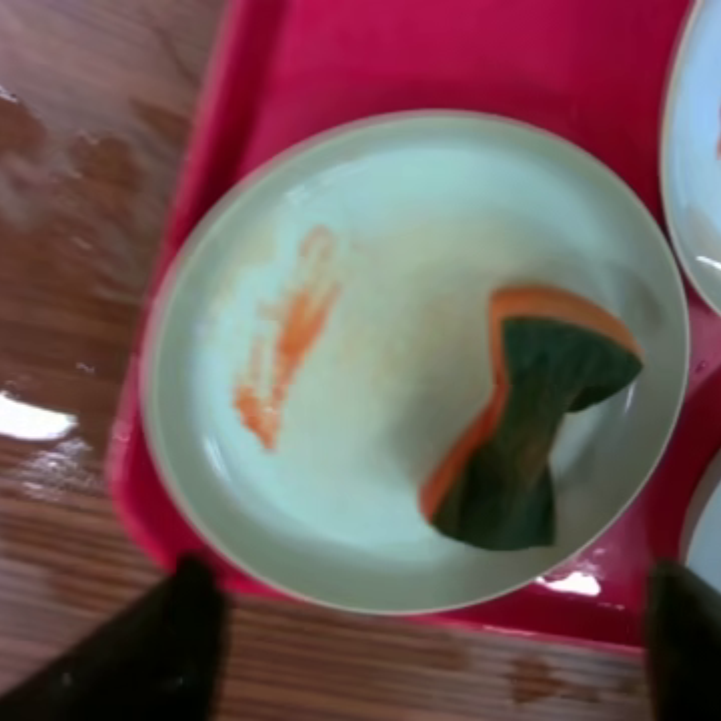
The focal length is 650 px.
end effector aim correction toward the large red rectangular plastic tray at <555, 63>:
4 cm right / 7 cm up
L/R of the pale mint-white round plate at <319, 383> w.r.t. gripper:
left
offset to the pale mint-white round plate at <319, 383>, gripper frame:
4 cm left / 4 cm down / 13 cm forward
